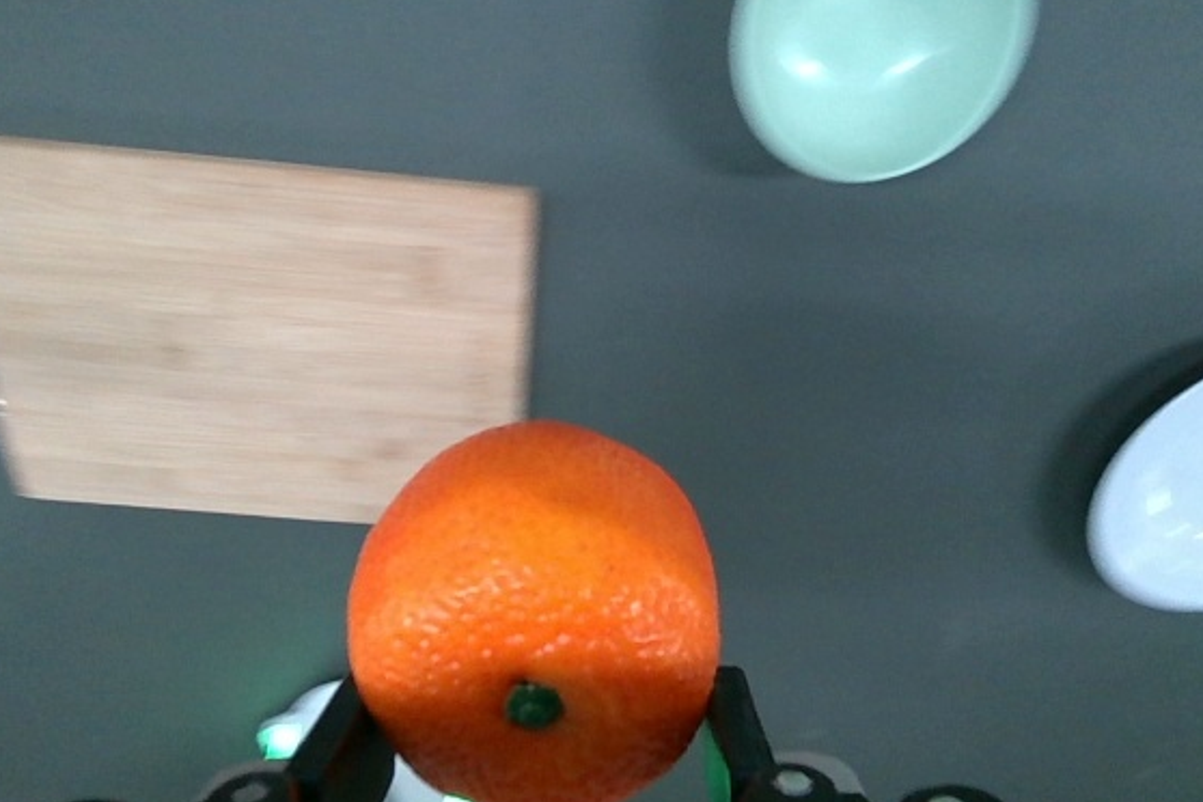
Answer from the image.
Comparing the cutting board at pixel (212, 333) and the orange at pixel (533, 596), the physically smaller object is the orange.
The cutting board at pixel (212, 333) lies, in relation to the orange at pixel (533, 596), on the left side of it in the image.
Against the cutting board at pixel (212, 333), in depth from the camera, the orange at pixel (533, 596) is closer.
